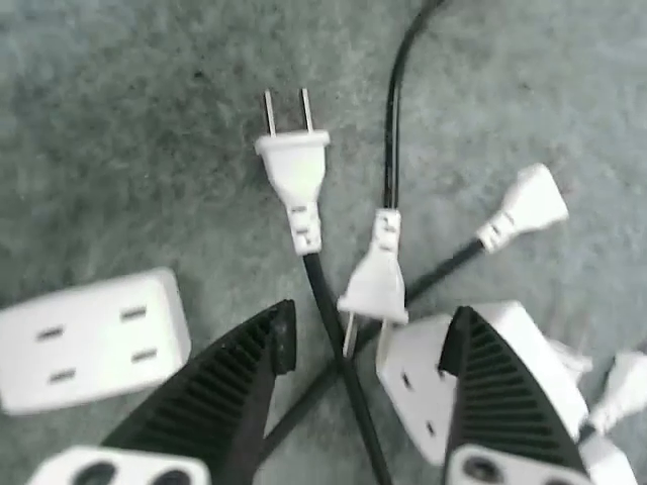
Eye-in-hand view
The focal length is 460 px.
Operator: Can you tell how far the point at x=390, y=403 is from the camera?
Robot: ~7.3 in
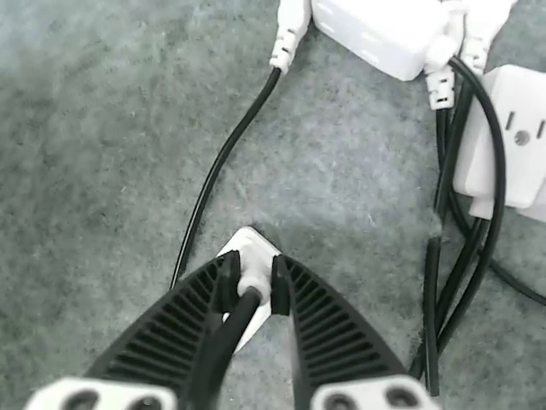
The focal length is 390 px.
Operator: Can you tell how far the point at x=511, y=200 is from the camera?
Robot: ~5.8 in
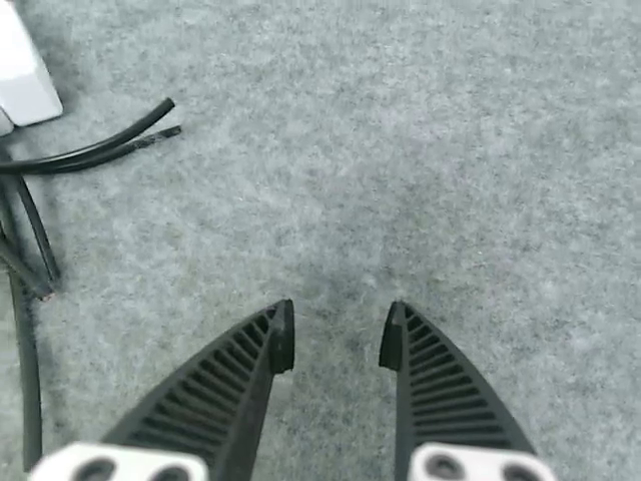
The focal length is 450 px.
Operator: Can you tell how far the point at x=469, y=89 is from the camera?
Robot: ~9.0 in
